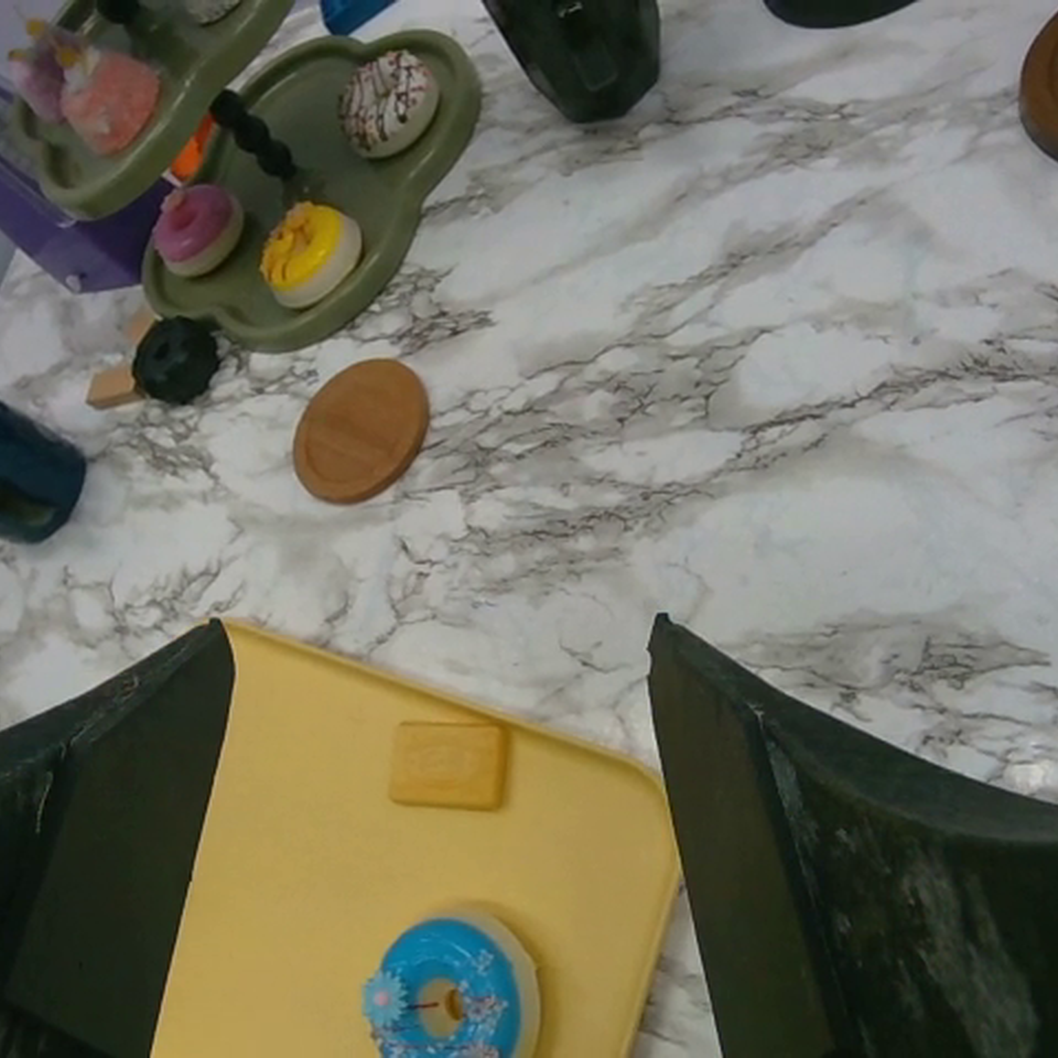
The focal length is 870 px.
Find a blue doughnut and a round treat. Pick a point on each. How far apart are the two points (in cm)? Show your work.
Blue doughnut: pixel (455, 953), depth: about 32.9 cm
Round treat: pixel (391, 93), depth: about 55.0 cm
Offset in the image plane: about 44.4 cm
Depth offset = 55.0 - 32.9 = 22.1 cm
Straight-line distance = sqrt(offset in the image plane^2 + depth offset^2) = sqrt(44.4^2 + 22.1^2) = 49.6 cm
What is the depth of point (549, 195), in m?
0.50
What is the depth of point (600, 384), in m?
0.43
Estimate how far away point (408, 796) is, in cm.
38.8
